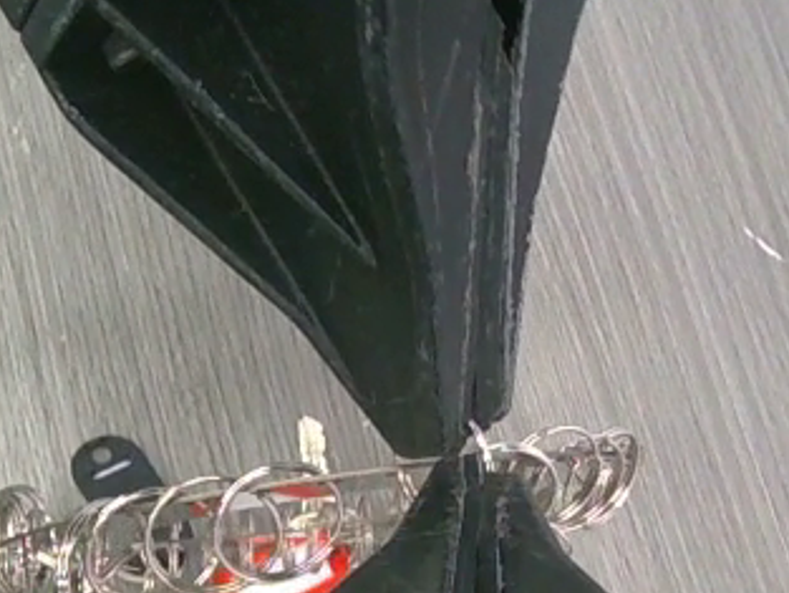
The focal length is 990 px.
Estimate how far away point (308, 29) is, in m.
0.114
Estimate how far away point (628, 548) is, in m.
0.368
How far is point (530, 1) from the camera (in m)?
0.111
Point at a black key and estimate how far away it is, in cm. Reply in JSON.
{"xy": [107, 457], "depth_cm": 30.5}
